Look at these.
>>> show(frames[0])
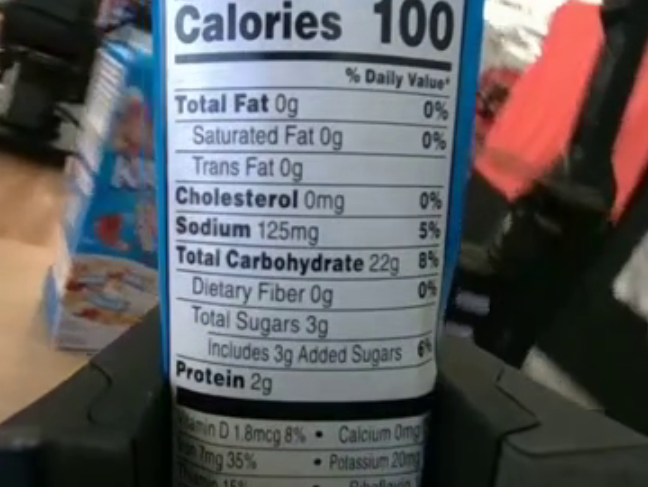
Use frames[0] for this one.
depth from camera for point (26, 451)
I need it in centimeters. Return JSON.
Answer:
{"answer_cm": 3.2}
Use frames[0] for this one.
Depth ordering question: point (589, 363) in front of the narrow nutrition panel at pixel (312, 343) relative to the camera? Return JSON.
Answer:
{"answer": false}
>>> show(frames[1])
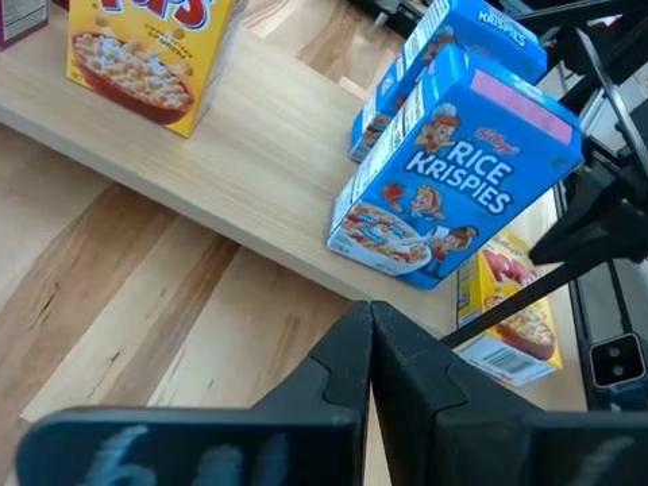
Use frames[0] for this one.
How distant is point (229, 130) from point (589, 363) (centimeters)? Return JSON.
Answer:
{"answer_cm": 275.7}
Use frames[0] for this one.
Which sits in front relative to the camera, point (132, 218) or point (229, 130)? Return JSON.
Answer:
{"answer": "point (229, 130)"}
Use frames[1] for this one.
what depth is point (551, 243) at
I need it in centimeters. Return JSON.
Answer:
{"answer_cm": 34.4}
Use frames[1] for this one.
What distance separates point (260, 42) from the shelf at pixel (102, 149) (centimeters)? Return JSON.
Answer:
{"answer_cm": 19.0}
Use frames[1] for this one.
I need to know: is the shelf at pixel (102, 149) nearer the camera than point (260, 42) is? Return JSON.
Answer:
{"answer": true}
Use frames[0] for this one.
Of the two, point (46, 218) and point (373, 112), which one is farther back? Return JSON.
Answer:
{"answer": "point (46, 218)"}
